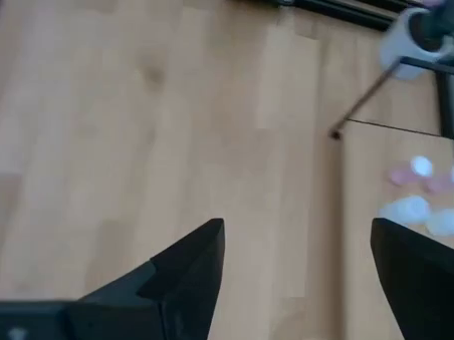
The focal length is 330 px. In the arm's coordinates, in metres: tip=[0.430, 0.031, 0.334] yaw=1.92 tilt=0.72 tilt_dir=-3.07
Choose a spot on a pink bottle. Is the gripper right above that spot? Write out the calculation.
Pink bottle: at (416, 170)
Where the gripper would land: (207, 271)
Gap right in the picture ≈ 0.253 m
Gap up in the picture ≈ 0.127 m
Picture right, in the arm's axes = (cos(yaw), sin(yaw)) = (cos(1.92), sin(1.92)) = (-0.342, 0.940)
Picture up, in the arm's axes = (-sin(yaw), cos(yaw)) = (-0.940, -0.342)
Move = gap right × picture right + gap up × picture up = 0.253 × (-0.342, 0.940) + 0.127 × (-0.940, -0.342) = (-0.206, 0.194) m
New position = tip + move = (0.430, 0.031) + (-0.206, 0.194) = (0.224, 0.225) m
Length of the move = √((-0.206)² + 0.194²) = 0.283 m
Lined up (within 0.02 m)? 0.283 ≥ 0.02, so no
